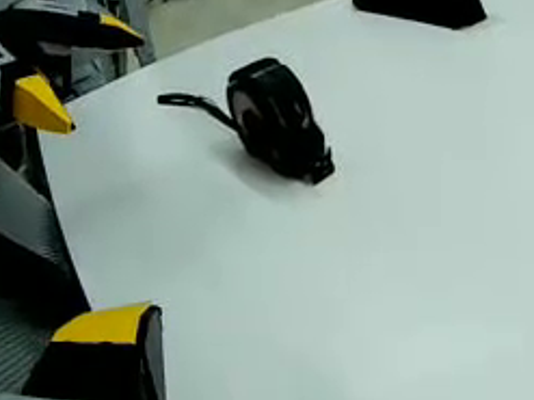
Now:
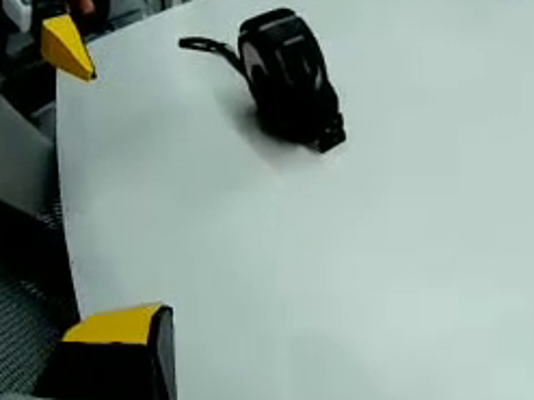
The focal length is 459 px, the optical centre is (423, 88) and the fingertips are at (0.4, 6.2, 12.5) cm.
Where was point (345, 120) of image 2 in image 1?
[333, 154]
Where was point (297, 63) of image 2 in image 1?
[288, 105]
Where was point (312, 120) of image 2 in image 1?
[303, 156]
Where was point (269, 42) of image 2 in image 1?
[260, 88]
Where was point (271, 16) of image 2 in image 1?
[258, 65]
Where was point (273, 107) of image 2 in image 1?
[266, 147]
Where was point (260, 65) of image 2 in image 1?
[253, 110]
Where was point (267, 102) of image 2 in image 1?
[258, 145]
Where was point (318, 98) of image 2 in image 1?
[307, 136]
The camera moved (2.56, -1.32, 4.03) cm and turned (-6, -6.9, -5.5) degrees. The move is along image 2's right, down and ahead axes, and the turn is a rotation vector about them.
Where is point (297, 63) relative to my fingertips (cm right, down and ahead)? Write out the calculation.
Same point in image 1: (288, 105)
Lens distortion: small
With the camera's turn undone = (288, 105) rotated by (6, 6.9, 5.5) degrees = (347, 47)
Disparity in x = 347 - 297 = 50 px
Pixels from centre = 347 - 423 = -76 px
Depth = (focal length * move right - pixels from centre * move ahead) / disparity = (459 * 2.56 - (-76) * 4.03) / 50 = (1175.04 - (-306.28)) / 50 = 1481.32 / 50 = 29.6 cm
Right of the camera: about -8.3 cm
Down from the camera: about -1.7 cm
From the fingertips = (right, down, depth) - fingertips = (-8.3, -1.7, 29.6) - (0.4, 6.2, 12.5) = (-8.7, -7.9, 17.1) cm
Between the fingers? no
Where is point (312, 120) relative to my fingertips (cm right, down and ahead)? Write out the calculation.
Same point in image 1: (303, 156)
Lens distortion: small
With the camera's turn undone = (303, 156) rotated by (6, 6.9, 5.5) degrees = (358, 98)
Disparity in x = 358 - 312 = 46 px
Pixels from centre = 358 - 423 = -65 px
Depth = (focal length * move right - pixels from centre * move ahead) / disparity = (459 * 2.56 - (-65) * 4.03) / 46 = (1175.04 - (-261.95)) / 46 = 1436.99 / 46 = 31.2 cm
Right of the camera = (x - centre x) * depth / focal length = (312 - 423) * 31.2 / 459 = -7.5 cm
Down from the camera = (y - centre y) * depth / focal length = (120 - 88) * 31.2 / 459 = 2.2 cm
From the fingertips = (right, down, depth) - fingertips = (-7.5, 2.2, 31.2) - (0.4, 6.2, 12.5) = (-7.9, -4.0, 18.7) cm
Between the fingers? no
